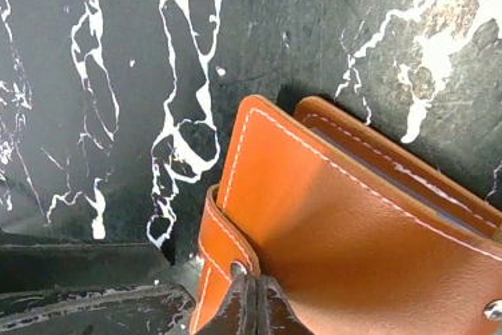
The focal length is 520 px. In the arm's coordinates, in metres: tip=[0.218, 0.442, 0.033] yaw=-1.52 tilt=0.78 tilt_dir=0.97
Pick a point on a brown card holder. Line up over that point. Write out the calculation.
Brown card holder: at (402, 270)
Going straight down, the gripper lands at: (298, 263)
Offset right in the image: about 0.040 m
Offset up in the image: about 0.019 m
Image right, in the arm's axes = (cos(yaw), sin(yaw)) = (cos(-1.52), sin(-1.52)) = (0.051, -0.999)
Image up, in the arm's axes = (-sin(yaw), cos(yaw)) = (0.999, 0.051)
Move = offset right * image right + offset up * image up = 0.040 * (0.051, -0.999) + 0.019 * (0.999, 0.051) = (0.021, -0.039) m
Target = tip + move = (0.218, 0.442) + (0.021, -0.039) = (0.239, 0.403) m
Length of the move = sqrt(0.021^2 + (-0.039)^2) = 0.044 m
Lined up before moving (within 0.02 m)? 0.044 >= 0.02, so no
